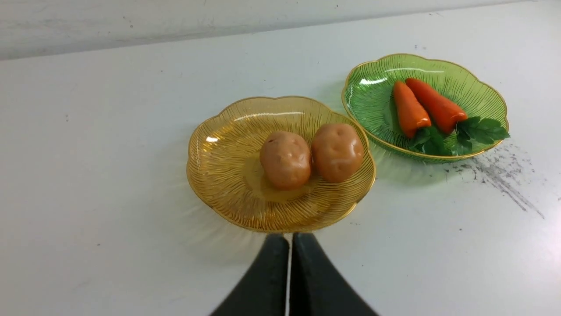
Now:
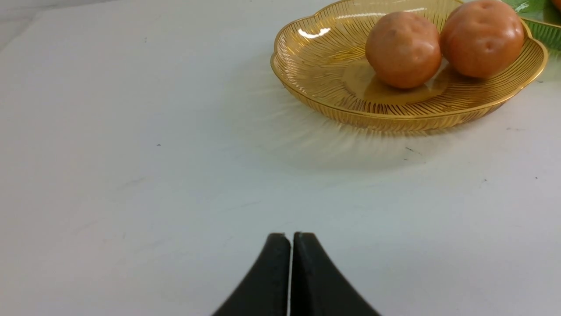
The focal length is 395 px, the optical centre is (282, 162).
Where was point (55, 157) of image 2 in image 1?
[8, 265]
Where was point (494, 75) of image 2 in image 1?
[345, 180]
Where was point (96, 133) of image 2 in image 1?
[39, 236]
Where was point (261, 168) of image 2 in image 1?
[183, 266]
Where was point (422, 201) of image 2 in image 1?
hidden
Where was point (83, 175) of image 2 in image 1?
[37, 283]
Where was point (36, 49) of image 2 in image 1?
out of view
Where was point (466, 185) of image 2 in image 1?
hidden
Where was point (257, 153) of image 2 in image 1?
[179, 252]
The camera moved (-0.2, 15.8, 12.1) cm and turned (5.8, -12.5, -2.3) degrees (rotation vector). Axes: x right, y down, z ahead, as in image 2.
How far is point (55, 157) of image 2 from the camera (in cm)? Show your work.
Same point in image 1: (8, 265)
Lens distortion: small
Without the rotation = (8, 265) rotated by (-5.8, 12.5, 2.3) degrees = (111, 286)
Disparity in y = 286 − 157 = 129 px
Pixels from centre = 286 − 162 = 124 px
Depth = (focal length × move down − pixels from centre × move ahead) / disparity = (395 × 15.8 − 124 × 12.1) / 129 = (6241 − 1500.4) / 129 = 4740.6 / 129 = 36.7 cm
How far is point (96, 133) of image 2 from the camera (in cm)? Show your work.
Same point in image 1: (39, 236)
Lens distortion: small
Without the rotation = (39, 236) rotated by (-5.8, 12.5, 2.3) degrees = (138, 261)
Disparity in y = 261 − 133 = 128 px
Pixels from centre = 261 − 162 = 99 px
Depth = (focal length × move down − pixels from centre × move ahead) / disparity = (395 × 15.8 − 99 × 12.1) / 128 = (6241 − 1197.9) / 128 = 5043.1 / 128 = 39.4 cm
